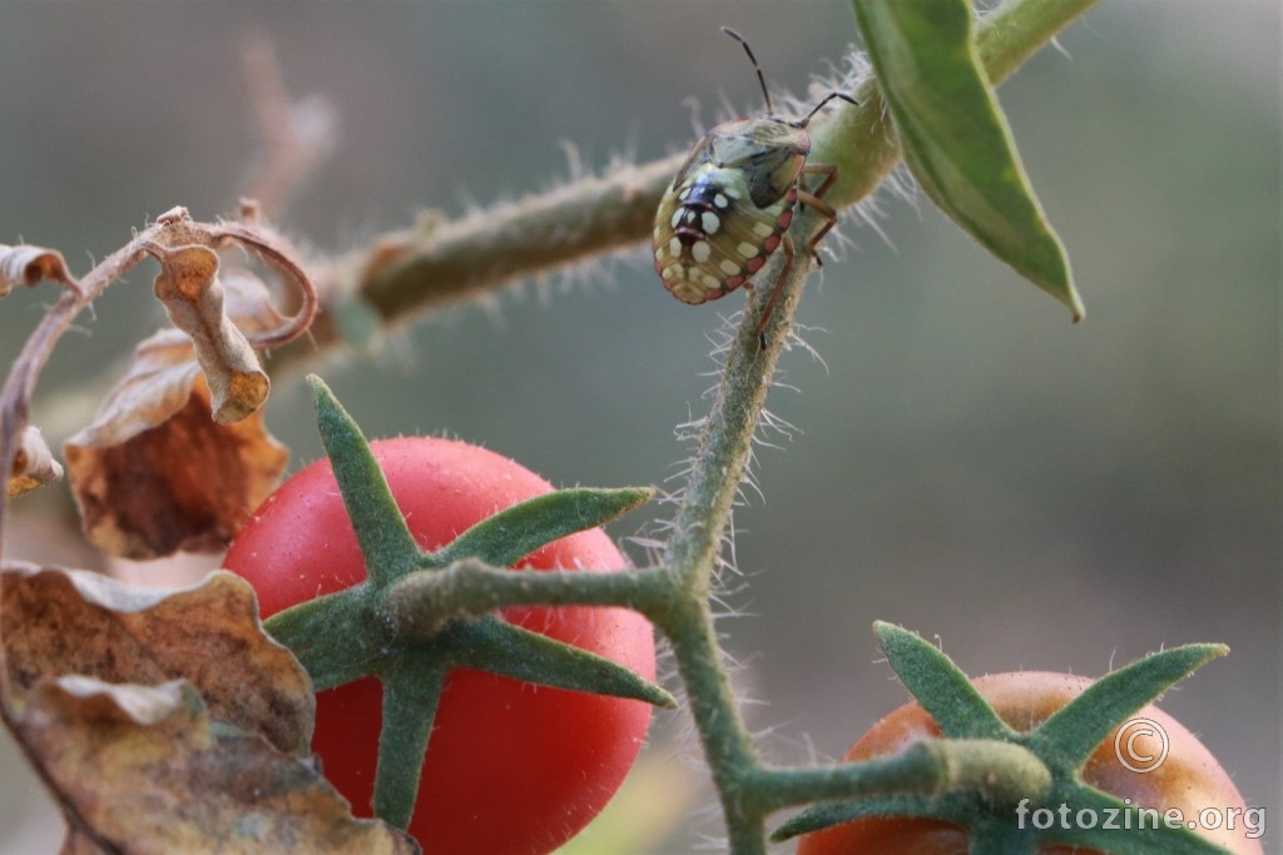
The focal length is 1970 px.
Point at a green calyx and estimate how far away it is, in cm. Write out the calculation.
Position in the image: (441, 606)
Edges: (264, 622), (673, 699)
Size in pixels = sqrt((673 - 264)**2 + (699 - 622)**2) = 416 px
True size ~ 2.2 cm
Depth = focal length * true size / size in pixels = 1970 * 2.2 / 416 = 10.4 cm
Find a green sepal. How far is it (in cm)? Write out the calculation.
Position in the image: (925, 784)
Edges: (771, 835), (1040, 762)
Size in pixels = sqrt((1040 - 771)**2 + (835 - 762)**2) = 279 px
True size ~ 1.4 cm
Depth = focal length * true size / size in pixels = 1970 * 1.4 / 279 = 9.9 cm
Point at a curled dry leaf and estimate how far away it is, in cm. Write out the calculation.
Position in the image: (168, 461)
Edges: (161, 555), (176, 329)
Size in pixels = sqrt((176 - 161)**2 + (555 - 329)**2) = 226 px
True size ~ 1.5 cm
Depth = focal length * true size / size in pixels = 1970 * 1.5 / 226 = 13.1 cm
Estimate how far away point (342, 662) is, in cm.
10.5
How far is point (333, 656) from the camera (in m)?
0.105
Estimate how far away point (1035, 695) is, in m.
0.110
